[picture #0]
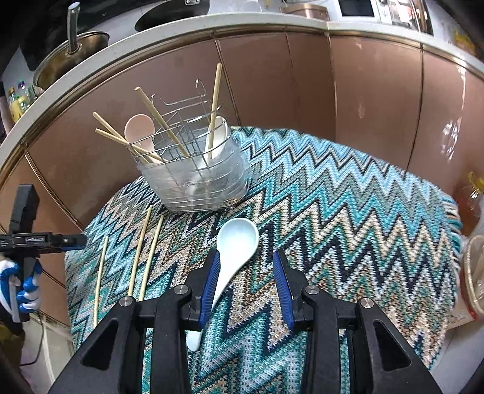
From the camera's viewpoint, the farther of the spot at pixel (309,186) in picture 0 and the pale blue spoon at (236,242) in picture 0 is the spot at pixel (309,186) in picture 0.
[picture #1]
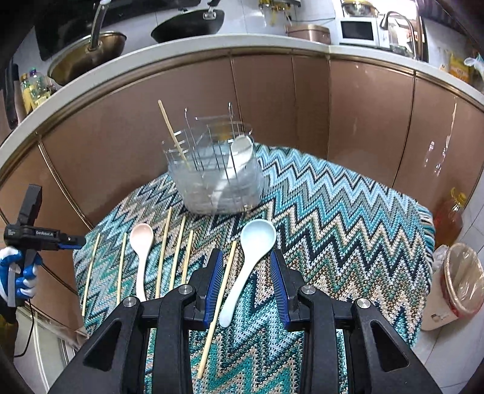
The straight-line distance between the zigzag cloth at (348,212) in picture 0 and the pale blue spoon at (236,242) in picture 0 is 13.9 centimetres.
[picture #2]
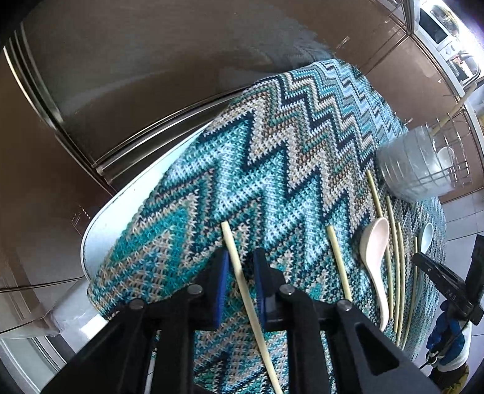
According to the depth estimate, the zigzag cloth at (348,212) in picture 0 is 20.5 centimetres from the camera.
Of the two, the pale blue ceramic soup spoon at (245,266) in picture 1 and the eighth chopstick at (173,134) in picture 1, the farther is the eighth chopstick.
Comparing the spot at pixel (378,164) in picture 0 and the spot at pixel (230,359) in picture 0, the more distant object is the spot at pixel (378,164) in picture 0.
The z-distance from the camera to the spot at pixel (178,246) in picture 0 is 22.9 centimetres.
